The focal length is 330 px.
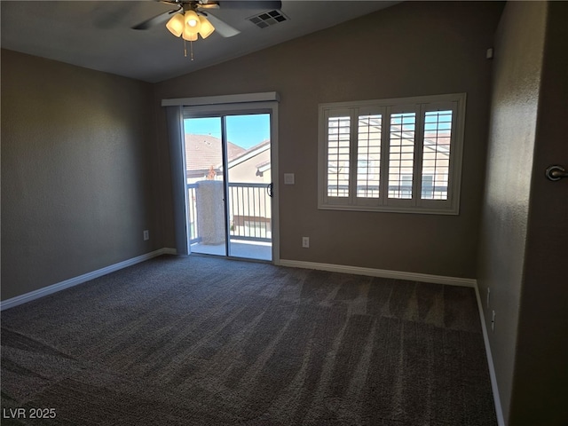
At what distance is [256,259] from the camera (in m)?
4.60

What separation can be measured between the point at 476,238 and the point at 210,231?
11.5ft

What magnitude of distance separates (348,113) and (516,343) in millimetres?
2862

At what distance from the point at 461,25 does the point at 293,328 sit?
10.9ft

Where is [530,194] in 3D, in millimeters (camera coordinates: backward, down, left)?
(-1478, -80, -1088)

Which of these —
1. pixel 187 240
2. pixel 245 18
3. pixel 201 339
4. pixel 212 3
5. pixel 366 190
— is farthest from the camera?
pixel 187 240

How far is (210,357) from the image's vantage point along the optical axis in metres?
2.38

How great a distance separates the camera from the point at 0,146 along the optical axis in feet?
9.95

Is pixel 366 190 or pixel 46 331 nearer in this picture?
pixel 46 331

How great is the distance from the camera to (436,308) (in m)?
3.10

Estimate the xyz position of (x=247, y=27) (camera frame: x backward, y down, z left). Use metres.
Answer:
(-3.43, -1.91, 0.38)

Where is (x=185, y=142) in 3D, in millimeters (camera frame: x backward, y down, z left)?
(-4773, -1007, 1400)

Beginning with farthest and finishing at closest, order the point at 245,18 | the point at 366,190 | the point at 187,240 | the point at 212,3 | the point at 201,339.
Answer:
1. the point at 187,240
2. the point at 366,190
3. the point at 245,18
4. the point at 201,339
5. the point at 212,3

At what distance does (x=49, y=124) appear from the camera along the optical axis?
135 inches

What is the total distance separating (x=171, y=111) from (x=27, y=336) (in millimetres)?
3123

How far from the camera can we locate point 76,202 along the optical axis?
378 cm

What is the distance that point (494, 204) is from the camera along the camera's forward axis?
255cm

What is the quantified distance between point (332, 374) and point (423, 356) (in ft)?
2.30

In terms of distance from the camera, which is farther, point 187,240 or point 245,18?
point 187,240

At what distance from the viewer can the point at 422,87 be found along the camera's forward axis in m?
3.51

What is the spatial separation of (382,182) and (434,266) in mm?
1099

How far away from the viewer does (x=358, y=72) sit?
12.3 ft

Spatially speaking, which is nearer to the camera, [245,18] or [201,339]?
[201,339]
